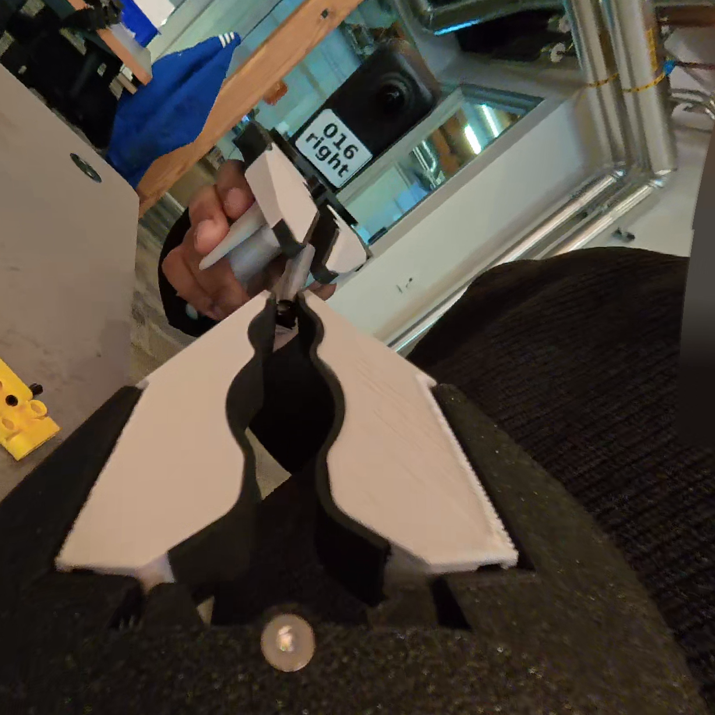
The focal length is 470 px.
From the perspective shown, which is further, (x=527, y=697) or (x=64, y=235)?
(x=64, y=235)

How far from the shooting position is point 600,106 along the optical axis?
2.77 metres

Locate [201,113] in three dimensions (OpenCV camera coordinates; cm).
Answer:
(-58.1, -89.7, 162.9)

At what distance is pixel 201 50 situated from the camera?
1.53 metres

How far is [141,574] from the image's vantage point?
6.0 centimetres

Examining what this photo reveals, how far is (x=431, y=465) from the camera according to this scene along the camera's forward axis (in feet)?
0.27

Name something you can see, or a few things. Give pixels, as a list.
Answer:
- small dark pin [284, 317]

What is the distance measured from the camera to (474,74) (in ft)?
12.25

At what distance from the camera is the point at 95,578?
59 millimetres

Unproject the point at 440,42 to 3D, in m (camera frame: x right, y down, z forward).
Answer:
(0.657, -2.630, 3.968)

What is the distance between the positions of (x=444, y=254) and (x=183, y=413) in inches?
130.09

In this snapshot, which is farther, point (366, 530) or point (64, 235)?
point (64, 235)

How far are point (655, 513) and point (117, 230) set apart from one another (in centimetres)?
40.1

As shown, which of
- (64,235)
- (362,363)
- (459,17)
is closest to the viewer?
(362,363)

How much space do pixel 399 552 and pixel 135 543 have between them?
3.7 centimetres

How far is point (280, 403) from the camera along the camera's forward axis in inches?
14.32

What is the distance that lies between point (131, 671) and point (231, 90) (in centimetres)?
287.0

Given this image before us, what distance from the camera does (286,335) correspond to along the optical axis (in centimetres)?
36.0
